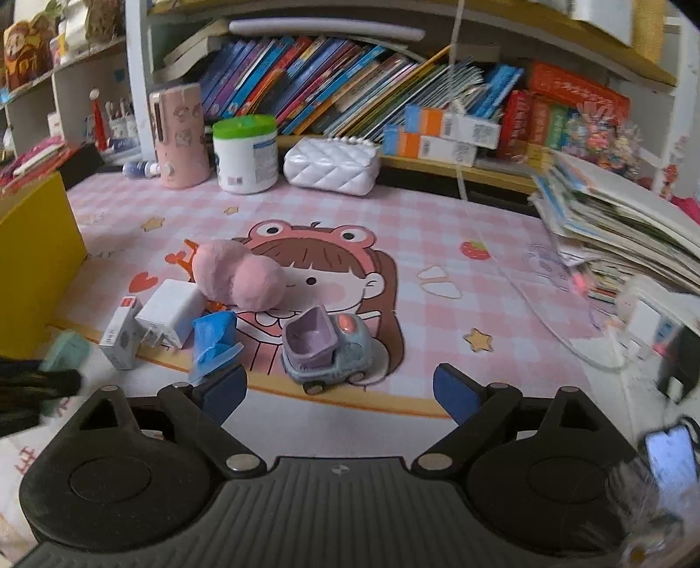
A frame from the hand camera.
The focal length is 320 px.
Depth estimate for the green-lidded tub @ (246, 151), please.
39.1 cm
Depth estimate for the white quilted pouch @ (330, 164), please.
40.1 cm
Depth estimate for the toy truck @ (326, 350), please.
19.1 cm
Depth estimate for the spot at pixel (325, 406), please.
20.4 cm
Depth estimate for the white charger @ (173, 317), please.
22.2 cm
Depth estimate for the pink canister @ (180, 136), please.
40.6 cm
